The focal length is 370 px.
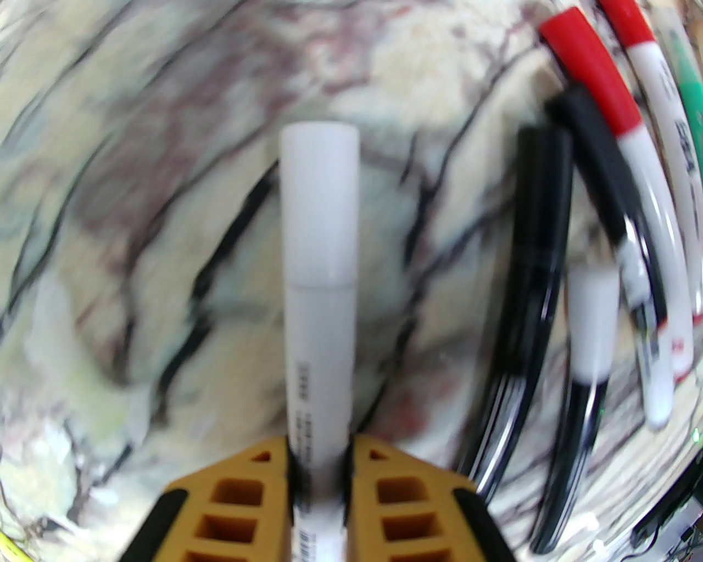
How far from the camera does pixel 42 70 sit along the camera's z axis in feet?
0.240

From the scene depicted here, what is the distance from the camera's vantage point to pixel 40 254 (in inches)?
3.34

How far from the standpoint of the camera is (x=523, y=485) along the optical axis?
0.334ft

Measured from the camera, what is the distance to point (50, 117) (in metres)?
0.077

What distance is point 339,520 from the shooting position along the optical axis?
0.081 meters

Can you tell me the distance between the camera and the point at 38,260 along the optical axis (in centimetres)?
8.5

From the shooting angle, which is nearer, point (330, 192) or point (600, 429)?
point (330, 192)

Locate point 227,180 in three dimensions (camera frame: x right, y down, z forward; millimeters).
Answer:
(-21, -21, 81)

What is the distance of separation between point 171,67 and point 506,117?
8.5 cm

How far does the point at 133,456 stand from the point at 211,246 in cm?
7.9

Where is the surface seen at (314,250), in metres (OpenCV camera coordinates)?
(-0.001, -0.003, 0.066)

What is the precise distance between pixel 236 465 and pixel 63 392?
7.1cm

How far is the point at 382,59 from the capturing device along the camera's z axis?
0.076m

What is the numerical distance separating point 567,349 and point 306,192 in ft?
0.297

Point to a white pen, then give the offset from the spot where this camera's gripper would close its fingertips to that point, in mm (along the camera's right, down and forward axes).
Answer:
(321, 352), offset (5, -30, -22)

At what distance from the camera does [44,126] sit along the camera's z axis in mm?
77
